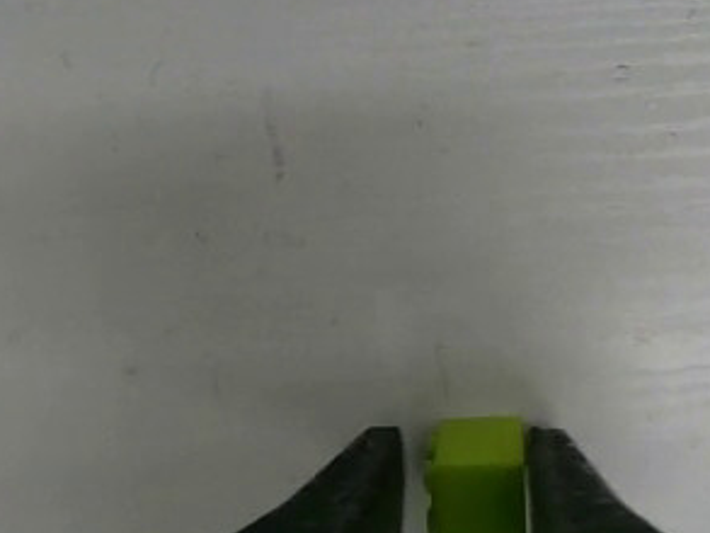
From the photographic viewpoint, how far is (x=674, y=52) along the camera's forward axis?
12.8 cm

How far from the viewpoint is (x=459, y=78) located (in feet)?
0.44

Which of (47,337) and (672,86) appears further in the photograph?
(47,337)

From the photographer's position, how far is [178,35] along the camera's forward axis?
0.449 ft

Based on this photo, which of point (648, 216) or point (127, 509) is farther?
point (127, 509)

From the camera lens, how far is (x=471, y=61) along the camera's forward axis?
0.13 metres

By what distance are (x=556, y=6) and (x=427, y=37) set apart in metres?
0.02

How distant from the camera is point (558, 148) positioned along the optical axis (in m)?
0.13

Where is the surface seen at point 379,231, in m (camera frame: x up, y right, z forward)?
(0.005, 0.004, 0.141)

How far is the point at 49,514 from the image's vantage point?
0.16m

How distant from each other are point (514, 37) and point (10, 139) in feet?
0.24

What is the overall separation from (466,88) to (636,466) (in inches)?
2.54

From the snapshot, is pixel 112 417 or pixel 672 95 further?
pixel 112 417

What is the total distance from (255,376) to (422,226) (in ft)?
0.12

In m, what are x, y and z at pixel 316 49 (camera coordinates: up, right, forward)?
(0.029, -0.005, 0.135)

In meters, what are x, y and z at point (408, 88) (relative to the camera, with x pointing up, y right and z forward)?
(0.025, 0.008, 0.134)

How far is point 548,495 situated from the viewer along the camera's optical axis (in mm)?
108

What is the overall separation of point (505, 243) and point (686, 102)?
0.03m

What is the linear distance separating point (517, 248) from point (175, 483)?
6.7 centimetres

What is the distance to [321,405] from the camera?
14.9 centimetres

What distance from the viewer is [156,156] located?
14.2cm
